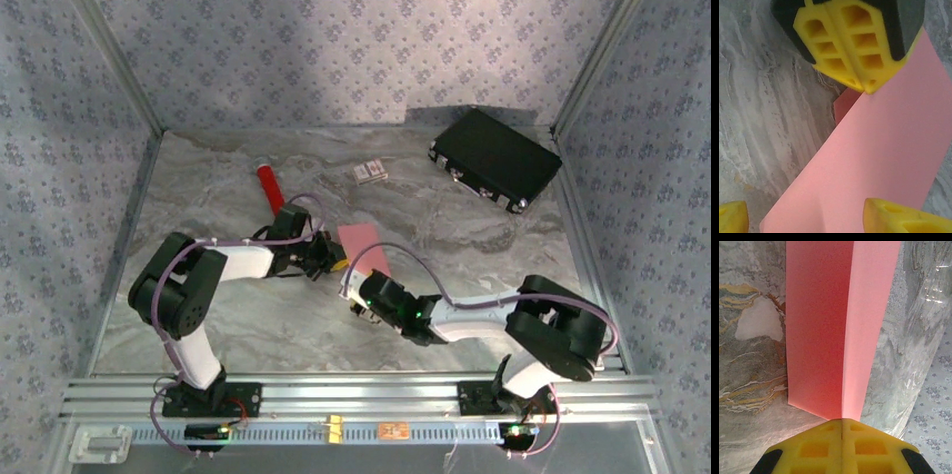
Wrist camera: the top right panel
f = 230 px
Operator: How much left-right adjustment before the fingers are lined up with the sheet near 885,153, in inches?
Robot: 2 in right.
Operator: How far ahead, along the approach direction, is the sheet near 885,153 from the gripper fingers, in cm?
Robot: 4 cm.
